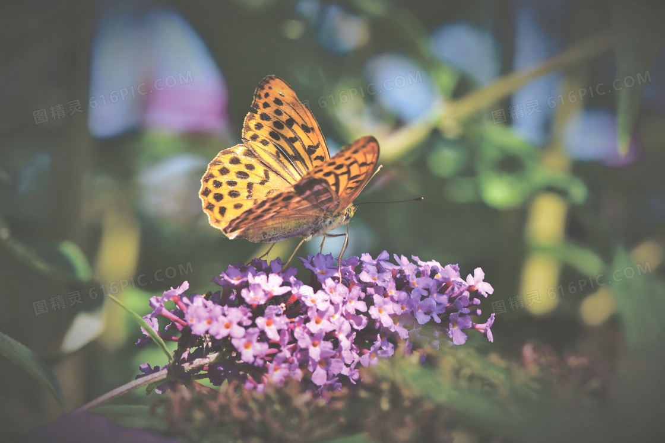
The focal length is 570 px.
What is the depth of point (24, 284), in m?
0.27
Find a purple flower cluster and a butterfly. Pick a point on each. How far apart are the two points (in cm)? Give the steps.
Purple flower cluster: pixel (320, 317), depth ≈ 14.0 cm
Butterfly: pixel (284, 175), depth ≈ 17.7 cm
Difference in the image plane ≈ 4.0 cm
Depth difference = 17.7 - 14.0 = 3.7 cm
Straight-line distance = √(difference in the image plane² + depth difference²) = √(4.0² + 3.7²) = 5.4 cm
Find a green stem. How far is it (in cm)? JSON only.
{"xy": [525, 77], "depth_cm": 26.4}
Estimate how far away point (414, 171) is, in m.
0.28
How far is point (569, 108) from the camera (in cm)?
28.6
